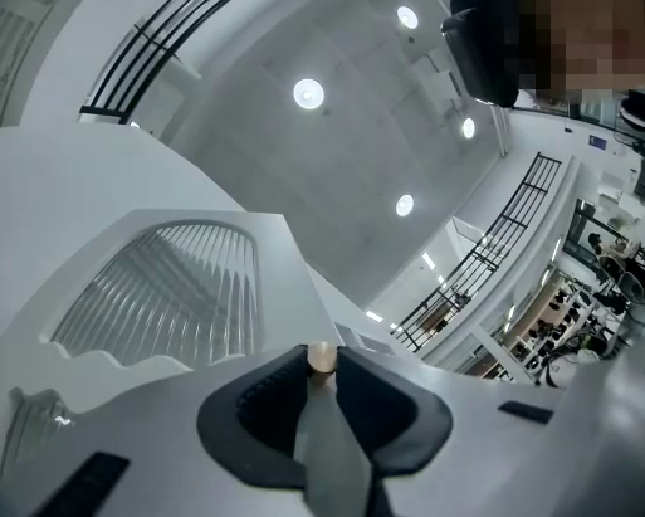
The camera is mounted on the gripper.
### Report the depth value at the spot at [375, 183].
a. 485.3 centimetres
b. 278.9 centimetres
a

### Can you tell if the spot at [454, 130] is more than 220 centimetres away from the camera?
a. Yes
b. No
a

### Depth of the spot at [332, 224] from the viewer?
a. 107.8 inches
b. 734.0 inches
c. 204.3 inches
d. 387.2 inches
c

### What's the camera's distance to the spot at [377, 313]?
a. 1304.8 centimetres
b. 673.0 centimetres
b

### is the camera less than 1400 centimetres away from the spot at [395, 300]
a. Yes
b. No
a

